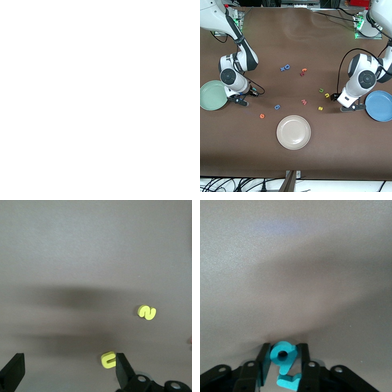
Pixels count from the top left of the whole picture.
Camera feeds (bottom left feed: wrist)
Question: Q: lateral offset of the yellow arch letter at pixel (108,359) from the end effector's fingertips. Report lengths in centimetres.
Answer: Right by 5.5 cm.

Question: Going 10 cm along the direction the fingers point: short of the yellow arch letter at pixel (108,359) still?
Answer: No.

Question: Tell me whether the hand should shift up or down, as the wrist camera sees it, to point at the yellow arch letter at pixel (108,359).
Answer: Down.

